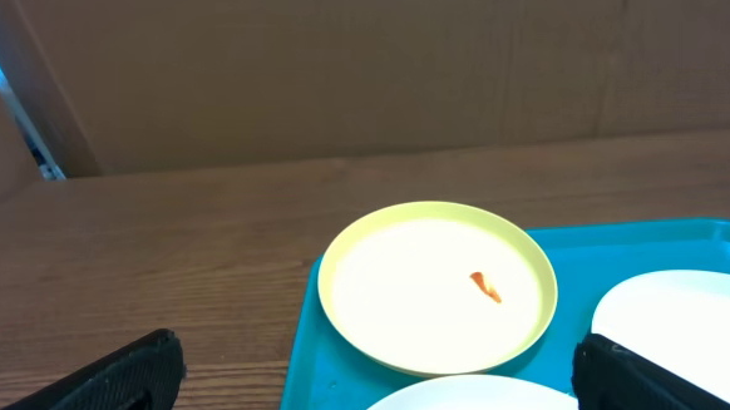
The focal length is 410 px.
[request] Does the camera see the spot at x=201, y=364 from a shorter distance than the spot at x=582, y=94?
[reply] Yes
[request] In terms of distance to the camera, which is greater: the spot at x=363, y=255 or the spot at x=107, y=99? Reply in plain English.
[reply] Looks like the spot at x=107, y=99.
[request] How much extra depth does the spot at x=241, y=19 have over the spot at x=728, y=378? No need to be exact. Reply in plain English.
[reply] 29 cm more distance.
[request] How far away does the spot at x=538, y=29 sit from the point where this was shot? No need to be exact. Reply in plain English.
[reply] It's about 52 cm away.
